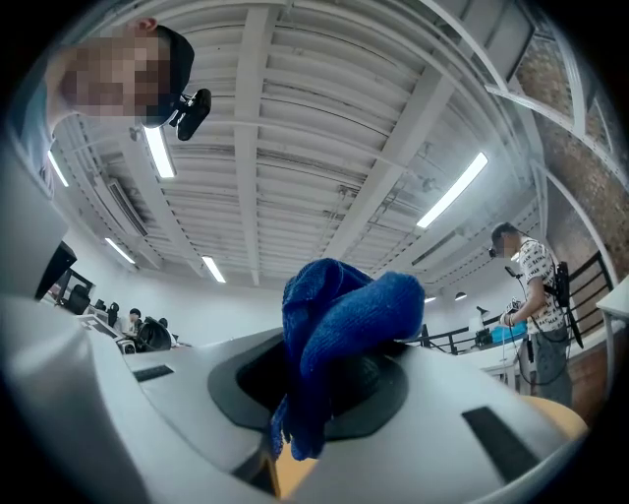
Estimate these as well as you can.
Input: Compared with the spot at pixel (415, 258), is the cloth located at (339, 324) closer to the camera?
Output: yes
